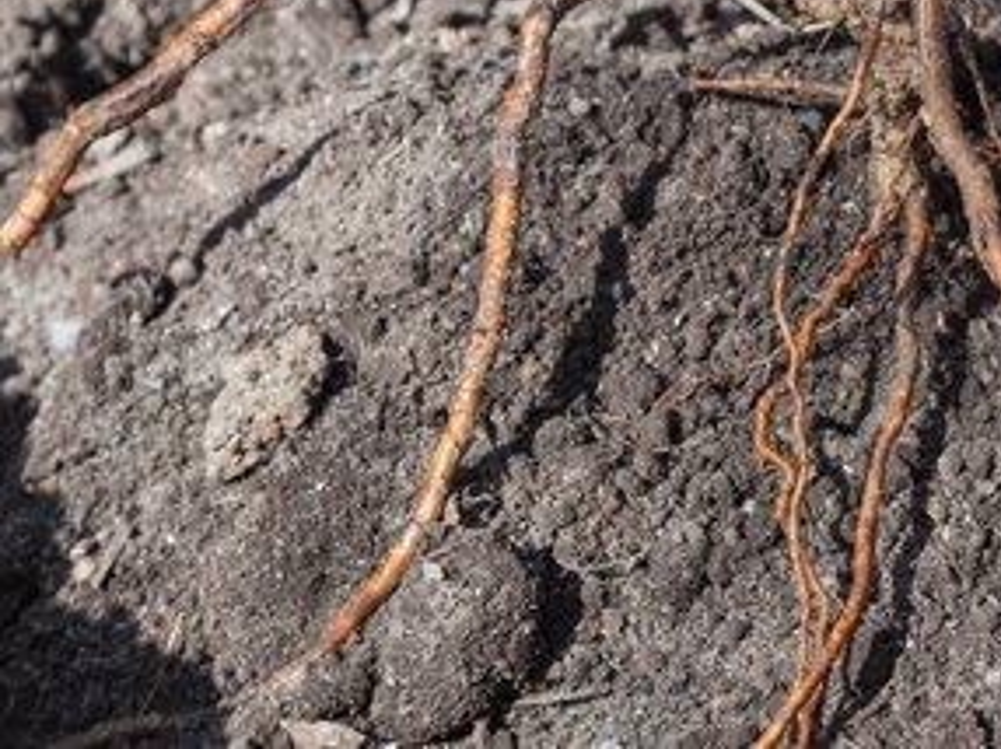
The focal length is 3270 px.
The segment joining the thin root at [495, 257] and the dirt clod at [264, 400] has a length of 7.1cm.
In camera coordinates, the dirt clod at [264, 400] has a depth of 80.2cm.
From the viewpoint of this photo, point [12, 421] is 85.6cm away.
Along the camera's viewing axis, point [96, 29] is 94.9cm out.
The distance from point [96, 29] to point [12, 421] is 14.3cm.
